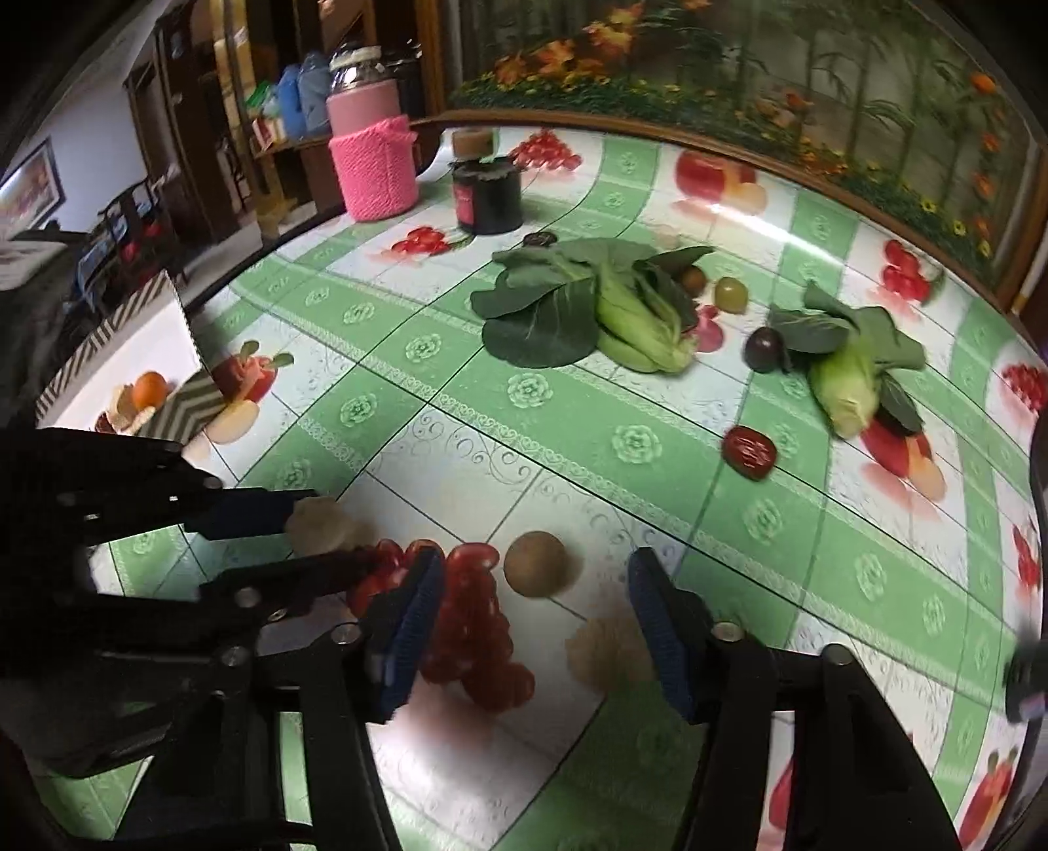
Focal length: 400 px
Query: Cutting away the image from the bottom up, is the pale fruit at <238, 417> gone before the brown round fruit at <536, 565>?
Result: no
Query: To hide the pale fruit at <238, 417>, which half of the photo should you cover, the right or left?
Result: left
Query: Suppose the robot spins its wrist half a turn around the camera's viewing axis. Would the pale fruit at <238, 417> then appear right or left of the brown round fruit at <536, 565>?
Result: right
